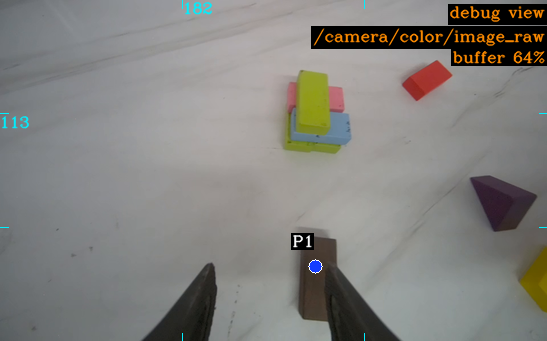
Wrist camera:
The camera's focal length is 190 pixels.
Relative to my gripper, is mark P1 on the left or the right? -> right
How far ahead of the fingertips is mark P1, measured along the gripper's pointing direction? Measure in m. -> 0.050 meters
